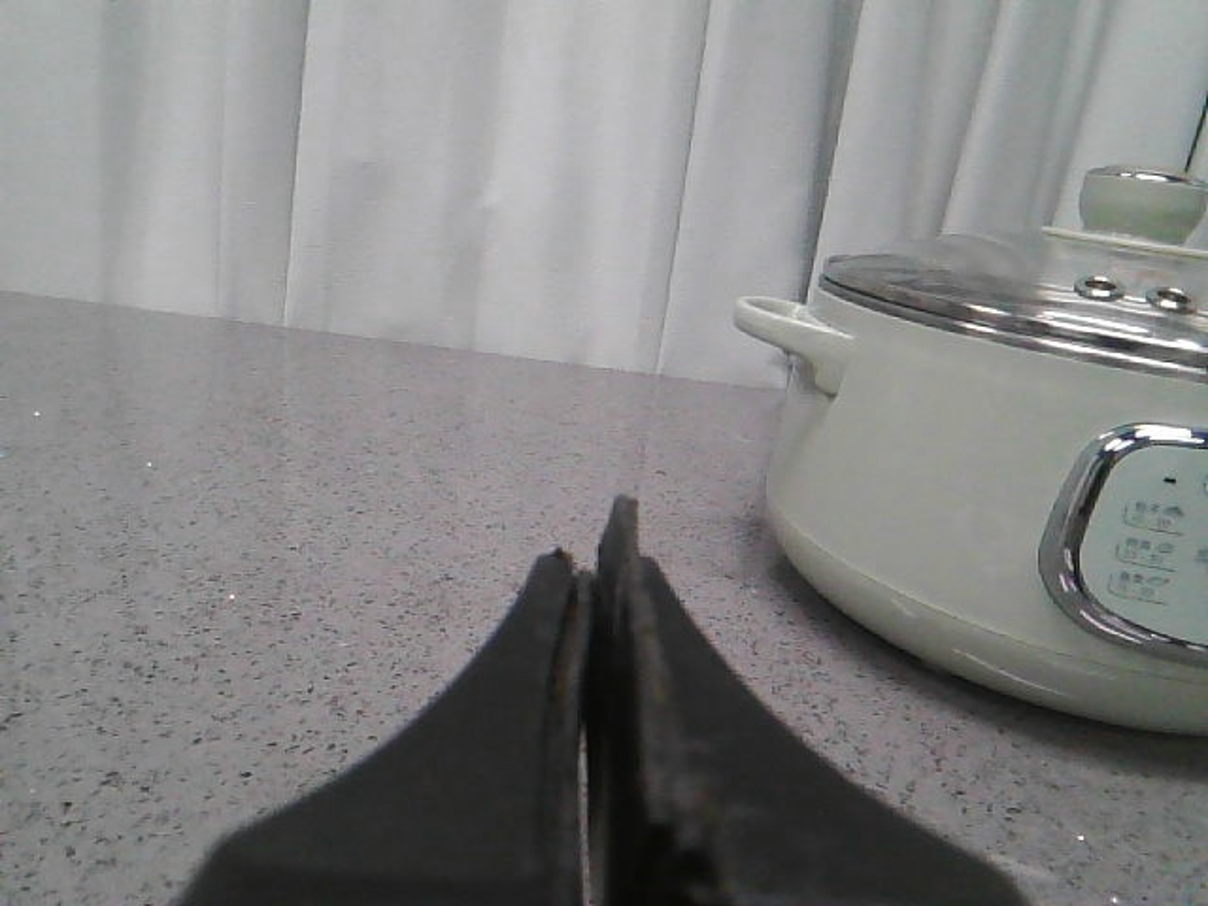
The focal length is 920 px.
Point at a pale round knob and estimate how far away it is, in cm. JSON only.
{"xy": [1142, 202], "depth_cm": 36.4}
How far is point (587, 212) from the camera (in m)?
0.76
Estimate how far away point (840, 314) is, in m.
0.36
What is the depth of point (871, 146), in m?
0.74
